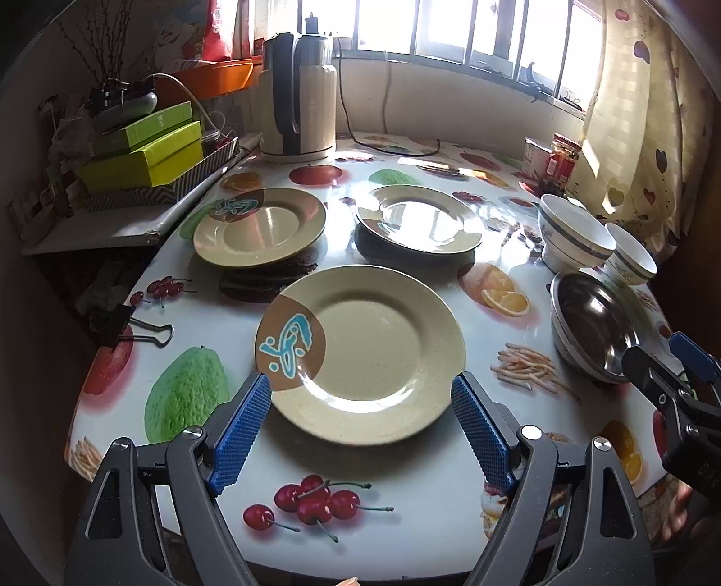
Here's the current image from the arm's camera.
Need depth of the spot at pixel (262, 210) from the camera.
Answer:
~30.2cm
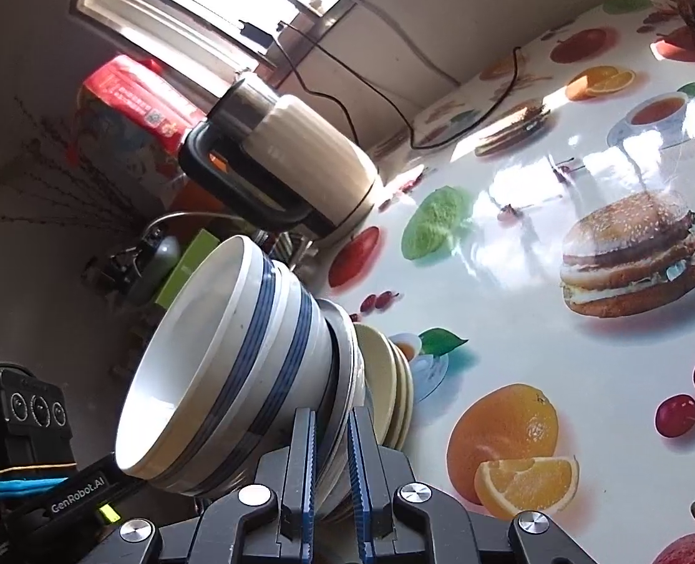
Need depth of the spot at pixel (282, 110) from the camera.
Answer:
~43.2cm
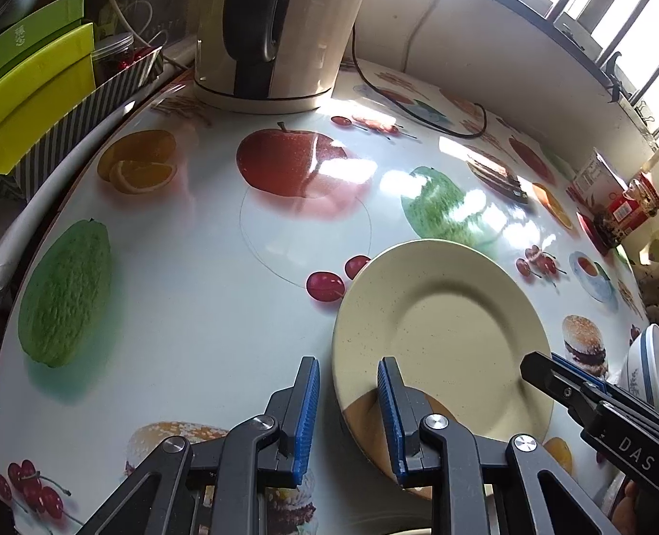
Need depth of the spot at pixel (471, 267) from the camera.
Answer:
~16.5cm
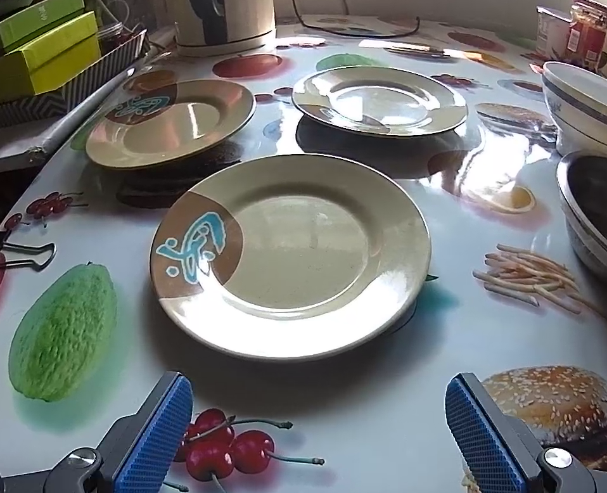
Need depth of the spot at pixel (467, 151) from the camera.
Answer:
~28.1cm
